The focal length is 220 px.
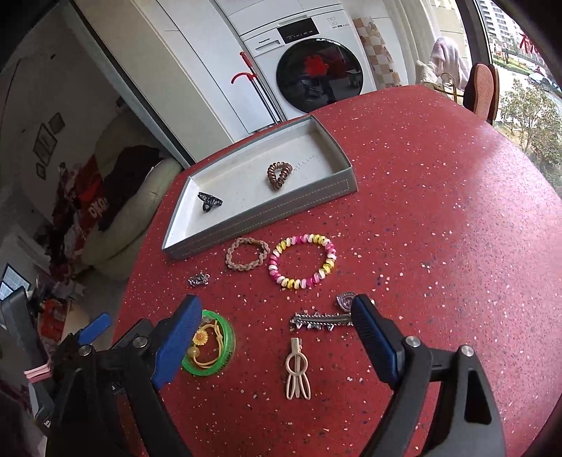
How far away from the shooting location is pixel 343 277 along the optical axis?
193mm

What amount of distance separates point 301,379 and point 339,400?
37 mm

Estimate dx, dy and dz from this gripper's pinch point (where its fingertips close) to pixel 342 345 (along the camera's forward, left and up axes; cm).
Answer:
(2.7, -5.4, -5.0)

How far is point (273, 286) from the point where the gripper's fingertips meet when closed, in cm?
9.4

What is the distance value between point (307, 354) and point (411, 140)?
1.055 feet

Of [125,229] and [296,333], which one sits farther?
[125,229]

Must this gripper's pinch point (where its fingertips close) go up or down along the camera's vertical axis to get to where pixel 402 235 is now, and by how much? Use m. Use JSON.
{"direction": "up", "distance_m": 0.041}

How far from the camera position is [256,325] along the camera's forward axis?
0.203 metres

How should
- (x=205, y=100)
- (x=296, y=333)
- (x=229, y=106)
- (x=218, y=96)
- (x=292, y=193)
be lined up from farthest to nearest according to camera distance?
1. (x=229, y=106)
2. (x=218, y=96)
3. (x=205, y=100)
4. (x=292, y=193)
5. (x=296, y=333)

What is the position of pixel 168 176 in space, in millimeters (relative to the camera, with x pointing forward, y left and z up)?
(1017, 567, 338)

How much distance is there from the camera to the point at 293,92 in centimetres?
102.5

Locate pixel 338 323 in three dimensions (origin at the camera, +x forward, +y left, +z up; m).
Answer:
(0.164, -0.052, -0.069)

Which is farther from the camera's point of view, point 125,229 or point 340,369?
point 125,229

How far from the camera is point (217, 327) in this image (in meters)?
0.213

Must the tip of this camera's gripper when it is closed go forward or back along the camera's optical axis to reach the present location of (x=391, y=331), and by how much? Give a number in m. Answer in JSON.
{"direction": "back", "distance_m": 0.053}

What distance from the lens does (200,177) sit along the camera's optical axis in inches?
17.37

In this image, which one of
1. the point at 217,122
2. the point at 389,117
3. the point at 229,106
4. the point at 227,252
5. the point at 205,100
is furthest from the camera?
the point at 229,106

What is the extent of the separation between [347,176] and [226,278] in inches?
7.37

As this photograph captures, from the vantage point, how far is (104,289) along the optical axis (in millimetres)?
1501

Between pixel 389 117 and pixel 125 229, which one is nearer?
pixel 389 117

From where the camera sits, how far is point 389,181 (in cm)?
23.3

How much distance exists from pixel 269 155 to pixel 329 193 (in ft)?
0.647

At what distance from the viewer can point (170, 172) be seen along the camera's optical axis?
1.039 meters

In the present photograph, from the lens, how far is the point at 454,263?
0.473ft

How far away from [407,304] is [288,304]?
0.111 meters

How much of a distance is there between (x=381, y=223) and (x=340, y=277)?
74mm

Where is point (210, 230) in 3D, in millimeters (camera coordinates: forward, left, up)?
(276, 85, 12)
